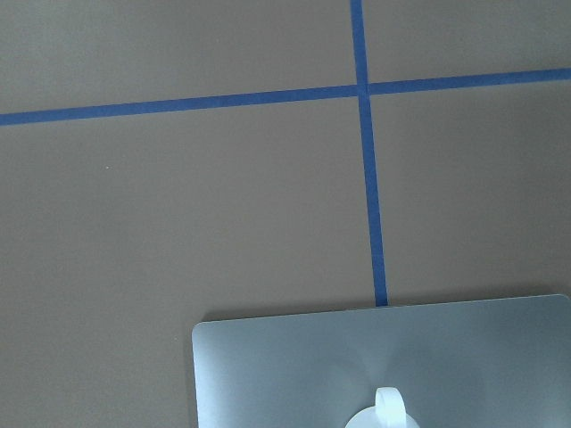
What distance is the surface at (4, 405) from the camera at? (in cm) Leave out the unit.
Answer: 35.5
What is the distance between the camera and the surface at (480, 169)? (in cm) Leave out the unit.
Answer: 34.8
The surface at (96, 193) is how far from the camera? (in cm) Leave out the unit.
Answer: 35.7
